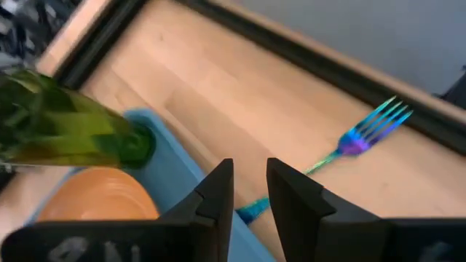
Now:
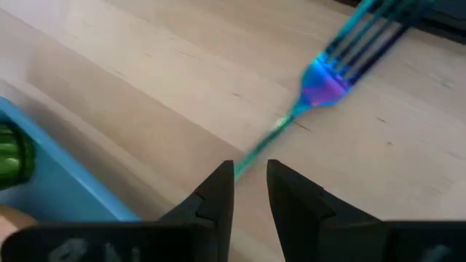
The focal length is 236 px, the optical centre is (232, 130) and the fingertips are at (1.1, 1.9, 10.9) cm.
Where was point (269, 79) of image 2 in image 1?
[319, 136]
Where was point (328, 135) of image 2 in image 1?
[351, 173]
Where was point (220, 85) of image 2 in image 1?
[289, 132]
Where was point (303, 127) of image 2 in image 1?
[337, 166]
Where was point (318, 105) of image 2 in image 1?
[347, 154]
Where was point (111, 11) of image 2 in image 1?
[232, 80]
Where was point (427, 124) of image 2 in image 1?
[407, 178]
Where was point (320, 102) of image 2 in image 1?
[348, 153]
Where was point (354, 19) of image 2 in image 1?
[372, 115]
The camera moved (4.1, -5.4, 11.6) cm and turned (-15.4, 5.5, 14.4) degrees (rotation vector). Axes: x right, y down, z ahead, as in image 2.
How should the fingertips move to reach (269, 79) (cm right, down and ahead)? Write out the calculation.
Same point in image 1: (319, 136)
Lens distortion: small
With the camera's turn undone = (319, 136) rotated by (15.4, -5.5, -14.4) degrees = (288, 53)
Shift in y = 53 - 79 = -26 px
Pixels from centre = 53 - 130 = -77 px
Depth = (focal length * move down - pixels from centre * move ahead) / shift = (236 * (-5.4) - (-77) * 11.6) / (-26) = (-1274.4 - (-893.2)) / (-26) = -381.2 / (-26) = 14.7 cm
Right of the camera = (x - centre x) * depth / focal length = (269 - 232) * 14.7 / 236 = 2.3 cm
Down from the camera = (y - centre y) * depth / focal length = (79 - 130) * 14.7 / 236 = -3.2 cm
Offset = (right, down, depth) - fingertips = (2.3, -3.2, 14.7) - (1.1, 1.9, 10.9) = (1.2, -5.1, 3.8) cm
Between the fingers? no
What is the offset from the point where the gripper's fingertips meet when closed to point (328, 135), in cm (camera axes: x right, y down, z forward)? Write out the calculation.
Same point in image 1: (351, 173)
Lens distortion: small
With the camera's turn undone = (351, 173) rotated by (15.4, -5.5, -14.4) degrees = (323, 82)
Shift in y = 82 - 135 = -53 px
Pixels from centre = 82 - 130 = -48 px
Depth = (focal length * move down - pixels from centre * move ahead) / shift = (236 * (-5.4) - (-48) * 11.6) / (-53) = (-1274.4 - (-556.8)) / (-53) = -717.6 / (-53) = 13.5 cm
Right of the camera = (x - centre x) * depth / focal length = (328 - 232) * 13.5 / 236 = 5.5 cm
Down from the camera = (y - centre y) * depth / focal length = (135 - 130) * 13.5 / 236 = 0.3 cm
Offset = (right, down, depth) - fingertips = (5.5, 0.3, 13.5) - (1.1, 1.9, 10.9) = (4.4, -1.6, 2.6) cm
Between the fingers? no
